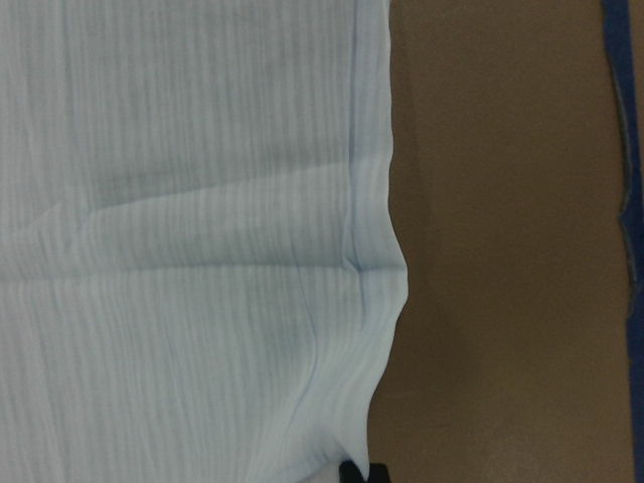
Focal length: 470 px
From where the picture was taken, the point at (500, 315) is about 0.19 m away.
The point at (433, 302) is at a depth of 0.19 m.
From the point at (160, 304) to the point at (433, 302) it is 0.11 m.
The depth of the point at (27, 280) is 0.20 m.
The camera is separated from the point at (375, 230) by 0.19 m.
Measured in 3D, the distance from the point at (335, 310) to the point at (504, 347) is 0.07 m.
